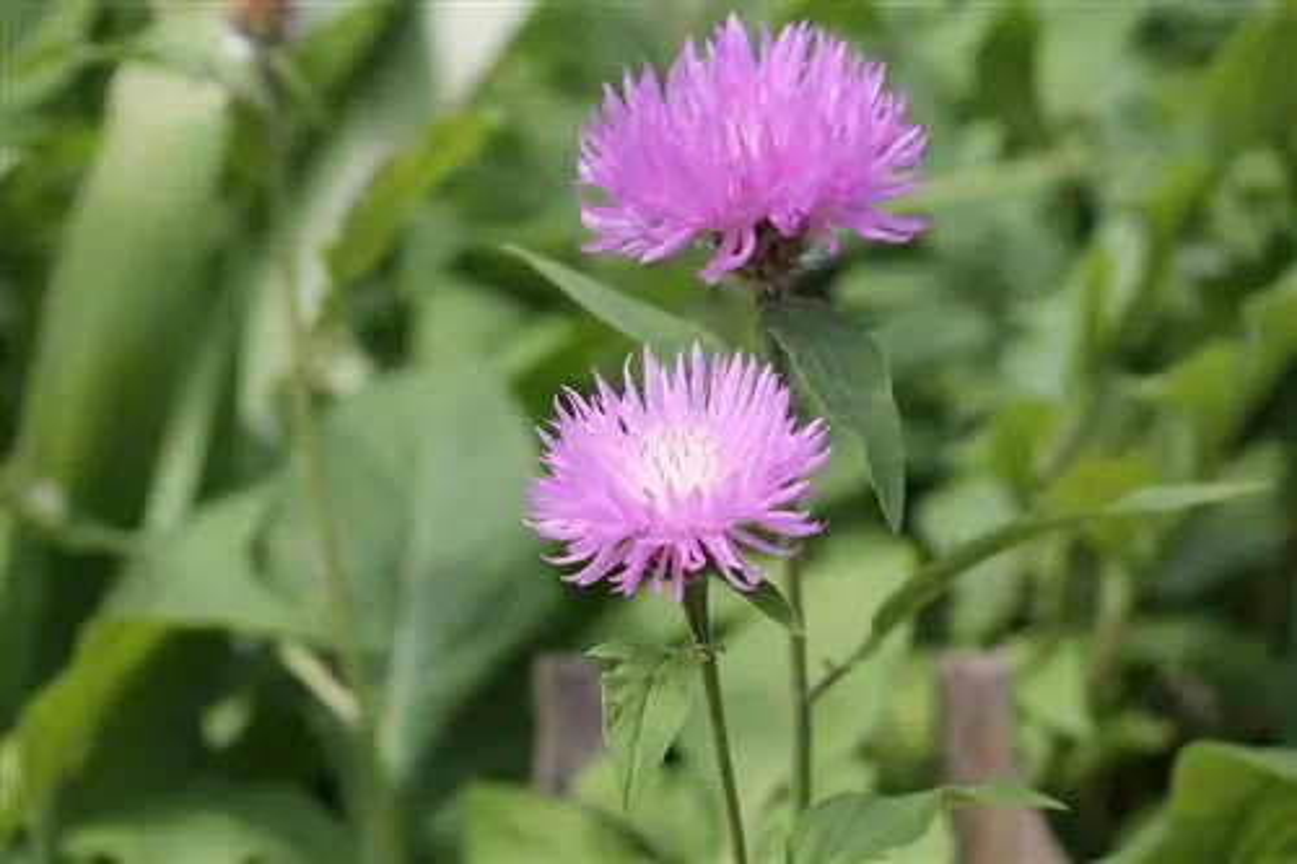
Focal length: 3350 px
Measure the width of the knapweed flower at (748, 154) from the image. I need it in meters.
around 0.051m
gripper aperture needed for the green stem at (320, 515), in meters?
around 0.003m
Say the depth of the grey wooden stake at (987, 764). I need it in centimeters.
around 66.4cm
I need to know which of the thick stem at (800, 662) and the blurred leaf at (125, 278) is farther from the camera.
the blurred leaf
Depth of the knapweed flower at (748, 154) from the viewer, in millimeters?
around 484mm
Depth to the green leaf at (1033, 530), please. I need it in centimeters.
around 54.4cm
